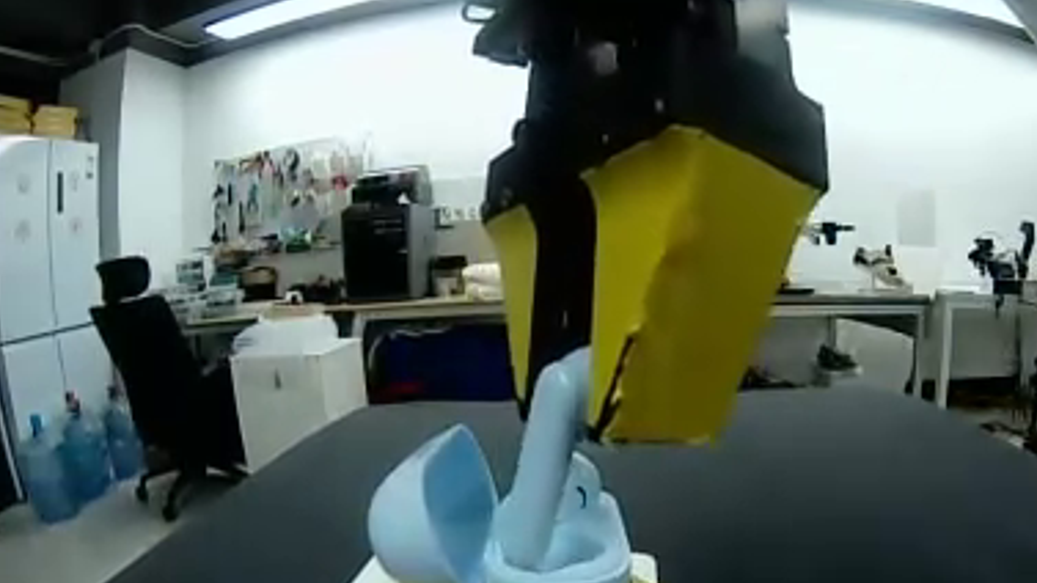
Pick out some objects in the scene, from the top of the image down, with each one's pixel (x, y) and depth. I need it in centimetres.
- black coffee machine: [389, 221]; 261.6 cm
- white cabinet: [281, 400]; 206.7 cm
- black office chair: [182, 411]; 201.5 cm

